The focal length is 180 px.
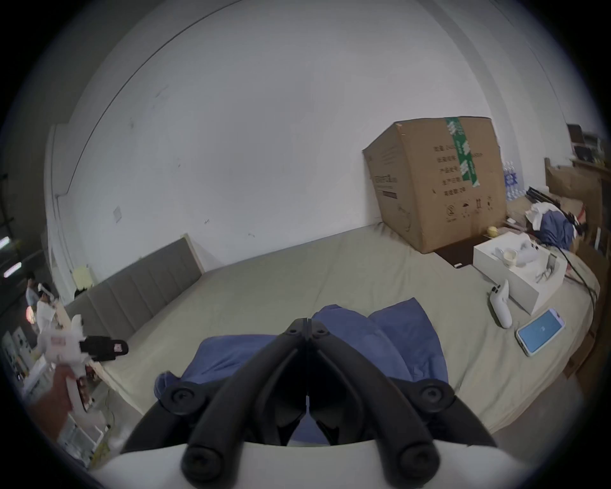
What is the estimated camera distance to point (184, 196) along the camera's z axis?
1.255 meters

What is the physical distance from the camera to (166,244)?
140.1 centimetres

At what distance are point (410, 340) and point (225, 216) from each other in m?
1.351

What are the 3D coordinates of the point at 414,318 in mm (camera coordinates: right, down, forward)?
(248, 166, 340)

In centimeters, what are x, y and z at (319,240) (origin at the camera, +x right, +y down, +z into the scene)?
(9.8, -2.6, 119.9)

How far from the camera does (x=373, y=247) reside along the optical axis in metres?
0.821

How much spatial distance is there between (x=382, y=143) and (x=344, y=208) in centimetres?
55.4

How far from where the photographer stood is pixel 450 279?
421 millimetres

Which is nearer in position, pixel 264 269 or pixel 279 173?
pixel 264 269

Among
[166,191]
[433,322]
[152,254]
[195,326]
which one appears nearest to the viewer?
[433,322]

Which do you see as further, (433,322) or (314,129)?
(314,129)

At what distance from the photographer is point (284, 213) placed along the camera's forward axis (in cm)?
123.8

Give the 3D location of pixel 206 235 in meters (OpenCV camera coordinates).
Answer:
(-0.815, -0.075, 1.351)

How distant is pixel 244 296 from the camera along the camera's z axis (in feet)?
2.475

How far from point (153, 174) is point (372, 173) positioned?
184.2 centimetres

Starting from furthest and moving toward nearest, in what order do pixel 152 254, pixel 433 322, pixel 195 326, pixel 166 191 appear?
pixel 166 191 → pixel 152 254 → pixel 195 326 → pixel 433 322

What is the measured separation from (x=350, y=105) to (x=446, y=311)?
1.255 m

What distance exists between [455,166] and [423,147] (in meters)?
0.152

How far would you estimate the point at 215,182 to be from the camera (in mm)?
1206

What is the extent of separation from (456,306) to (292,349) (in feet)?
1.519

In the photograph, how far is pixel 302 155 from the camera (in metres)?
1.104

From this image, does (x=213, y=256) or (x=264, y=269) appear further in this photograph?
(x=213, y=256)

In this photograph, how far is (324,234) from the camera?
1258 millimetres
